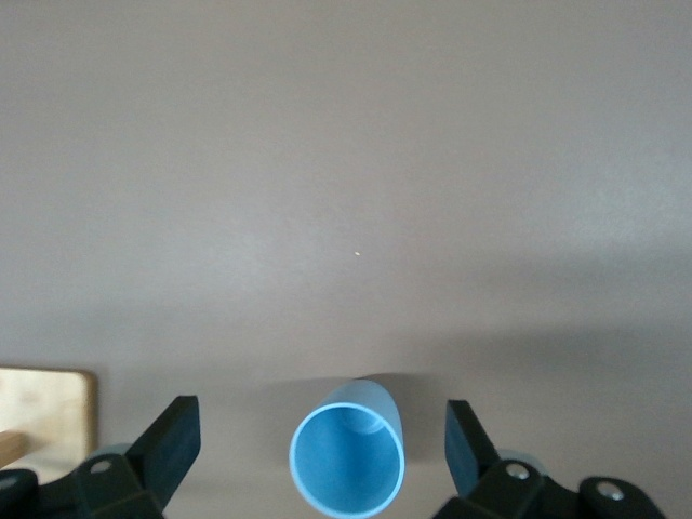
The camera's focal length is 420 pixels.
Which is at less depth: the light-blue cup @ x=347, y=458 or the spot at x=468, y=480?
The spot at x=468, y=480.
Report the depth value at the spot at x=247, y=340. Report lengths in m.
0.399 m.
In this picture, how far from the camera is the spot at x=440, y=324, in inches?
14.6 in.
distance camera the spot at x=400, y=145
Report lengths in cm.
37.6 cm.
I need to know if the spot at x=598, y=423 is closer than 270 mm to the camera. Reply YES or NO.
NO.
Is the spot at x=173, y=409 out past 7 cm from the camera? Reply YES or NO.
YES.
